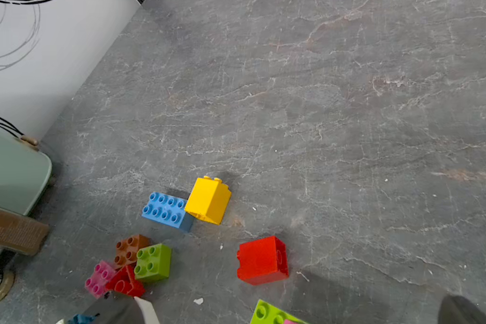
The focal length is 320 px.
> If this photo were rotated 90 degrees counterclockwise, would the small pink brick @ [106, 272] be below or above the yellow brick @ [209, 197]?
Below
> Would you disagree or agree with calling it a mistake to say the blue brick @ [165, 207] is left of the gripper from the camera's view?
Disagree
> Is the claim 'the small pink brick @ [106, 272] is not on the right side of the photo' correct?
Yes
> Which side of the blue brick @ [165, 207] do I nudge, right or left, so it ends up closer to the middle of the image?
Left
